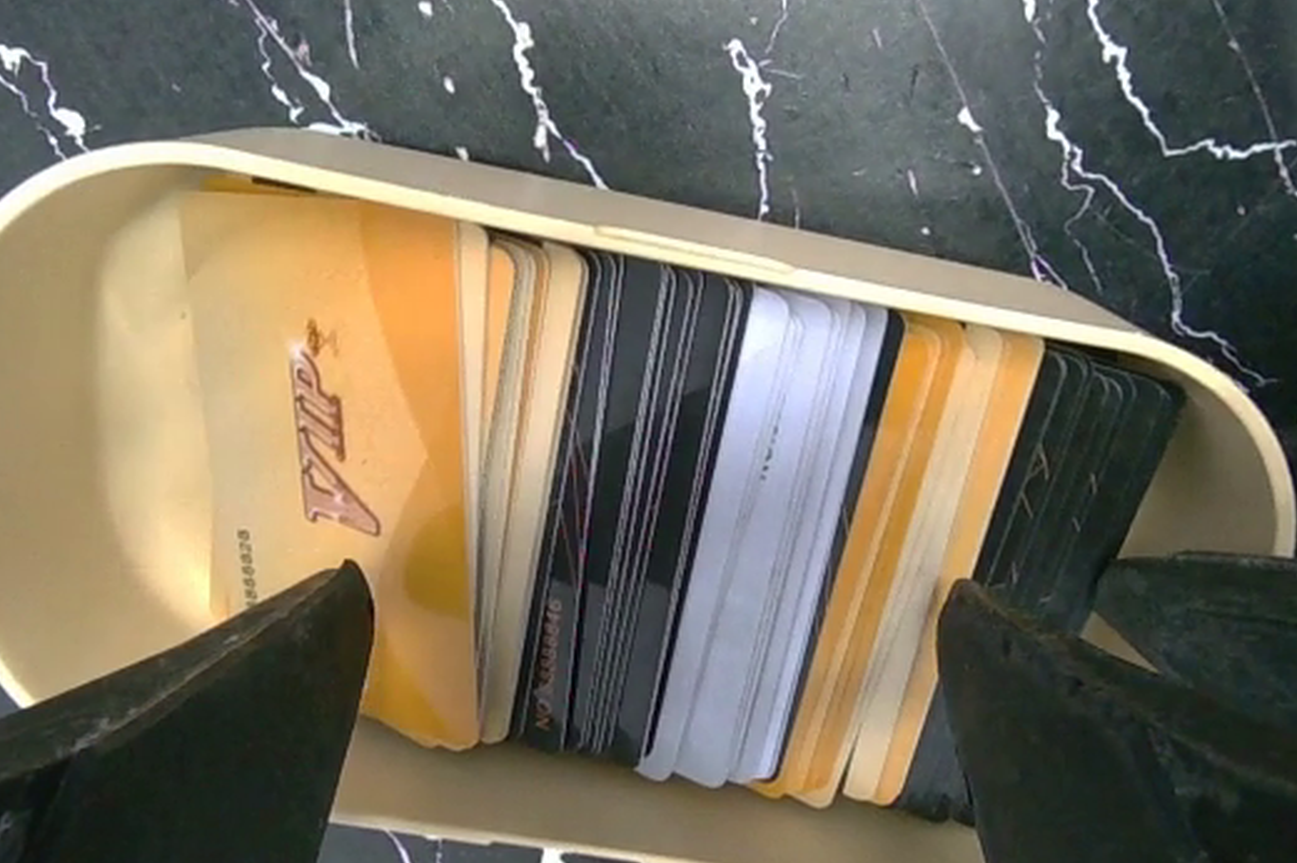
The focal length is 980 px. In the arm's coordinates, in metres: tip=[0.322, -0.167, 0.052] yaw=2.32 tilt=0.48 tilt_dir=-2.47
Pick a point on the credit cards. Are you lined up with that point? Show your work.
Credit cards: at (704, 544)
Going straight down, the gripper lands at: (647, 588)
Offset right in the picture ≈ 0.009 m
Offset up in the picture ≈ 0.008 m
Picture right, in the arm's axes = (cos(yaw), sin(yaw)) = (cos(2.32), sin(2.32)) = (-0.681, 0.732)
Picture up, in the arm's axes = (-sin(yaw), cos(yaw)) = (-0.732, -0.681)
Move = offset right · picture right + offset up · picture up = 0.009 · (-0.681, 0.732) + 0.008 · (-0.732, -0.681) = (-0.012, 0.001) m
Goal = tip + move = (0.322, -0.167) + (-0.012, 0.001) = (0.310, -0.166) m
Length of the move = √((-0.012)² + 0.001²) = 0.012 m
Lined up (within 0.02 m)? 0.012 < 0.02, so yes
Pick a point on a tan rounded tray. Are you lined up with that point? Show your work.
Tan rounded tray: at (629, 806)
Going straight down, the gripper lands at: (647, 588)
Offset right in the picture ≈ -0.003 m
Offset up in the picture ≈ -0.042 m
Picture right, in the arm's axes = (cos(yaw), sin(yaw)) = (cos(2.32), sin(2.32)) = (-0.681, 0.732)
Picture up, in the arm's axes = (-sin(yaw), cos(yaw)) = (-0.732, -0.681)
Move = offset right · picture right + offset up · picture up = -0.003 · (-0.681, 0.732) + (-0.042) · (-0.732, -0.681) = (0.033, 0.026) m
Goal = tip + move = (0.322, -0.167) + (0.033, 0.026) = (0.355, -0.141) m
Length of the move = √(0.033² + 0.026²) = 0.042 m
Lined up (within 0.02 m)? 0.042 ≥ 0.02, so no
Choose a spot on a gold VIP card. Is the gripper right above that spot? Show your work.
Gold VIP card: at (330, 445)
Going straight down, the gripper lands at: (647, 588)
Offset right in the picture ≈ -0.047 m
Offset up in the picture ≈ 0.023 m
Picture right, in the arm's axes = (cos(yaw), sin(yaw)) = (cos(2.32), sin(2.32)) = (-0.681, 0.732)
Picture up, in the arm's axes = (-sin(yaw), cos(yaw)) = (-0.732, -0.681)
Move = offset right · picture right + offset up · picture up = -0.047 · (-0.681, 0.732) + 0.023 · (-0.732, -0.681) = (0.015, -0.050) m
Goal = tip + move = (0.322, -0.167) + (0.015, -0.050) = (0.337, -0.217) m
Length of the move = √(0.015² + (-0.050)²) = 0.052 m
Lined up (within 0.02 m)? 0.052 ≥ 0.02, so no
